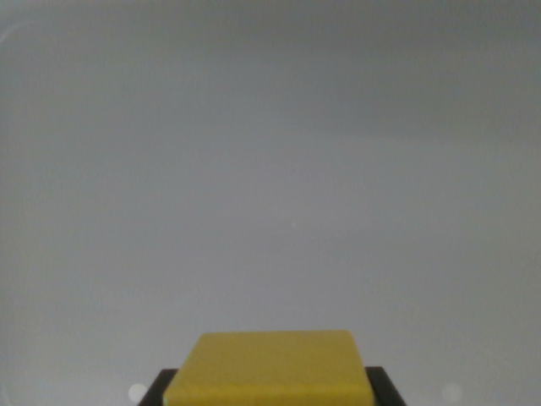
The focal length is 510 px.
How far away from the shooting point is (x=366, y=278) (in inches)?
15.50

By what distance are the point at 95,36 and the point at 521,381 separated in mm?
413

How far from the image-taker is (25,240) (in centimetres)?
40.6

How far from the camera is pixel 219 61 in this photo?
0.396 metres

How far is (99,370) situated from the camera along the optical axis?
0.406m

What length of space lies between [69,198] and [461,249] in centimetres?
30.2

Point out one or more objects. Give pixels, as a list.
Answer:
- yellow cube (270, 359)

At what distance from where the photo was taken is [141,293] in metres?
0.403

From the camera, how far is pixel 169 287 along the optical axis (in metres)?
0.402

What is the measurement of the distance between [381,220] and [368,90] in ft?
0.322

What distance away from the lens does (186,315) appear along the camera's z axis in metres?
0.402

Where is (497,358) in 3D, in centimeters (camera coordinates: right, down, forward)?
(16.6, 11.1, 38.8)

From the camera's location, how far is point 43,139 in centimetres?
40.4

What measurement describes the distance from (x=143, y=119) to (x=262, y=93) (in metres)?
0.094

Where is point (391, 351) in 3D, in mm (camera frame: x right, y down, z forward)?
(89, 108, 392)
